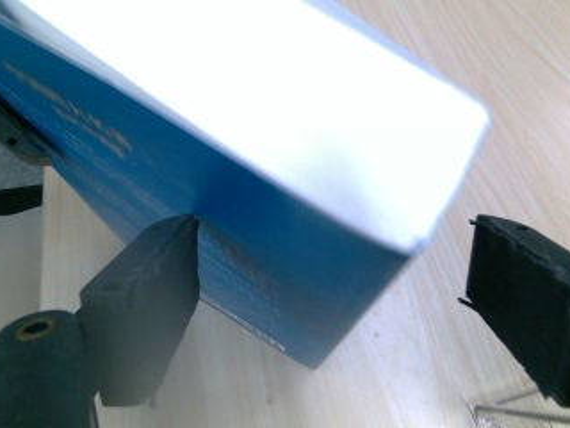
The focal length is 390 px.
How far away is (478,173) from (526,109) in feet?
0.307

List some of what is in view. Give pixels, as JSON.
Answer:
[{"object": "blue cover", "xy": [218, 179]}]

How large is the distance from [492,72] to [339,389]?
334 millimetres

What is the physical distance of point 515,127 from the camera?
1.144 feet

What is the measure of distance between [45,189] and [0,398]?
335 mm

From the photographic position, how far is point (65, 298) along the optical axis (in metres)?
0.295

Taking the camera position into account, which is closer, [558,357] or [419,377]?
[558,357]

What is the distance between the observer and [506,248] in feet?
0.240

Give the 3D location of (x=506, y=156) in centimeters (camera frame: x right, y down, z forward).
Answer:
(19.8, -5.2, 33.6)

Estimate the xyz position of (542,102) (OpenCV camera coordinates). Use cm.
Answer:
(24.8, -10.7, 36.0)

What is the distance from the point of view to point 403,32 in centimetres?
40.4

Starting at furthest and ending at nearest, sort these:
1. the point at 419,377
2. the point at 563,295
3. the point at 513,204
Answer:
1. the point at 513,204
2. the point at 419,377
3. the point at 563,295

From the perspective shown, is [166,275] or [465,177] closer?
[166,275]

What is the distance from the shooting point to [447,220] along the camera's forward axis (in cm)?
31.2

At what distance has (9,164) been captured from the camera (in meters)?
1.152

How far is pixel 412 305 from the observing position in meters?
0.283

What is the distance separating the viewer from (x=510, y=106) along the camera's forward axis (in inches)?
14.15

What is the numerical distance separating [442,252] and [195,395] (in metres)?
0.210
